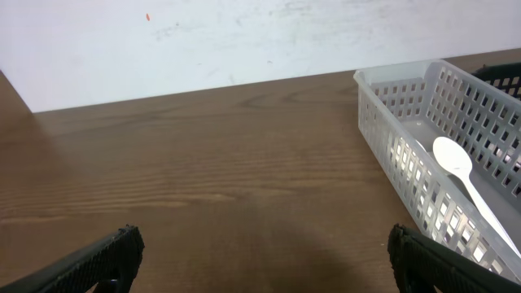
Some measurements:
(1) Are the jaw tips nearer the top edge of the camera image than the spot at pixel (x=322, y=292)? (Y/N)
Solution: Y.
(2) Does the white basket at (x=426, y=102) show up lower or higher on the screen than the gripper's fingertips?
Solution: Higher.
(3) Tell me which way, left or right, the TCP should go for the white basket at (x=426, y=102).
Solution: right
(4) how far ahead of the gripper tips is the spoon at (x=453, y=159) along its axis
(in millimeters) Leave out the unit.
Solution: 208
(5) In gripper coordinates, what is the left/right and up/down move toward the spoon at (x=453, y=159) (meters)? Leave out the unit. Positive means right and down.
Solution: [0.230, 0.080]
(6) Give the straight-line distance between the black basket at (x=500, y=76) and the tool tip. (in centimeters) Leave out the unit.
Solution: 41.3
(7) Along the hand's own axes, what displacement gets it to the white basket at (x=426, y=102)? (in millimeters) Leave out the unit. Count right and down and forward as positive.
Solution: [243, 39, 310]
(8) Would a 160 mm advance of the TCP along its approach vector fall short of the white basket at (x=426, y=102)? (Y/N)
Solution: Y.
